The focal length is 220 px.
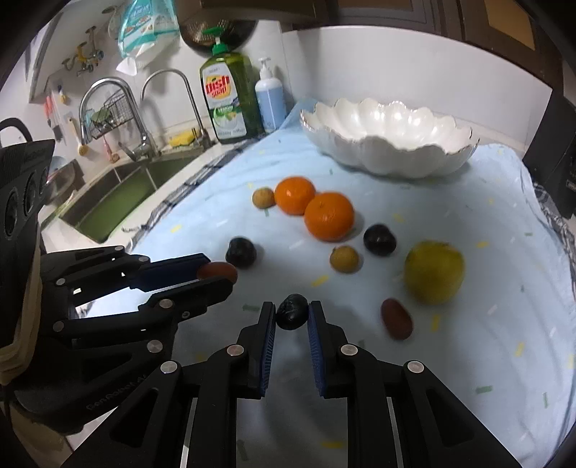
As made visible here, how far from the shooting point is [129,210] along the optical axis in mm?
604

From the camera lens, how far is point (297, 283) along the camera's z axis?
17.6cm

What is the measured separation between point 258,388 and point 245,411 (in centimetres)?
7.5

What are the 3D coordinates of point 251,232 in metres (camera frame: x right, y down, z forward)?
(-0.041, -0.016, 0.227)

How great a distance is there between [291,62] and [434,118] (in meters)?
0.33

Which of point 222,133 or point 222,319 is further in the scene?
point 222,133

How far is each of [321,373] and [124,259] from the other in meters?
0.13

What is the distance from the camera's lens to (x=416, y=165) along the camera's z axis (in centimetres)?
20.9

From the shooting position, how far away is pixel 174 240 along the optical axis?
235mm

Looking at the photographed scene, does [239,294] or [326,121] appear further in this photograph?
[326,121]

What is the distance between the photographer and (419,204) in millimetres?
220

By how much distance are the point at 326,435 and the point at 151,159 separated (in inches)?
32.64

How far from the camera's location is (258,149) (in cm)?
38.1

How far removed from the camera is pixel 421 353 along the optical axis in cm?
11.8

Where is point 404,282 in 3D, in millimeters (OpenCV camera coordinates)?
(90, 27, 159)

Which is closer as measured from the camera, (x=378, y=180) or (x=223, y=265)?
(x=223, y=265)

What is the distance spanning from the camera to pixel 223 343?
0.15 m

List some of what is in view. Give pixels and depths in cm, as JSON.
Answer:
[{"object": "small wrinkled black fruit", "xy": [292, 311], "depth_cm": 11.6}, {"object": "sink", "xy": [111, 197], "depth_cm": 53.0}]
